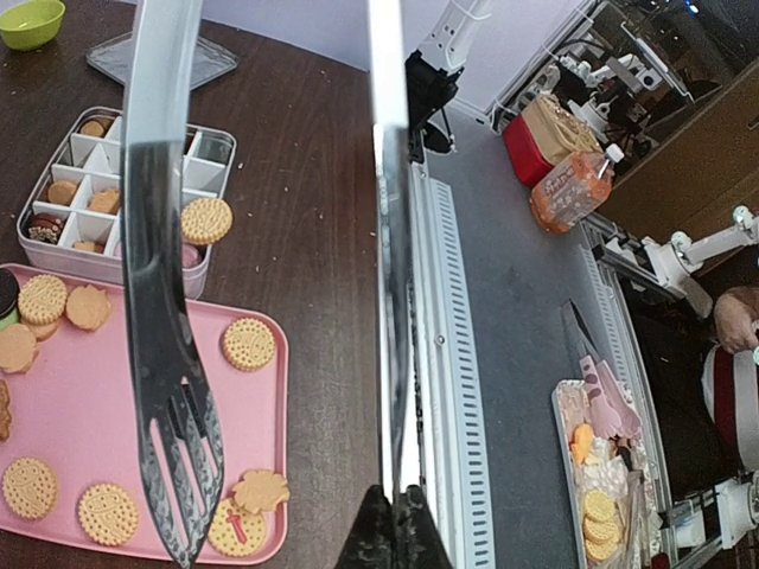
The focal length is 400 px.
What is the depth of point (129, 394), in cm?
27.3
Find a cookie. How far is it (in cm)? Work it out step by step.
Position in the image: (248, 344)
Edge pixels: (228, 324), (267, 363)
Size in pixels = sqrt((267 - 228)^2 + (363 - 324)^2) = 55 px
Physical size ≈ 4.9 cm
Distance from the camera = focal length * physical size / size in pixels = 400 * 4.9 / 55 = 35.6 cm
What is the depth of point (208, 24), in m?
0.556
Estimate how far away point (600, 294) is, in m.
0.702
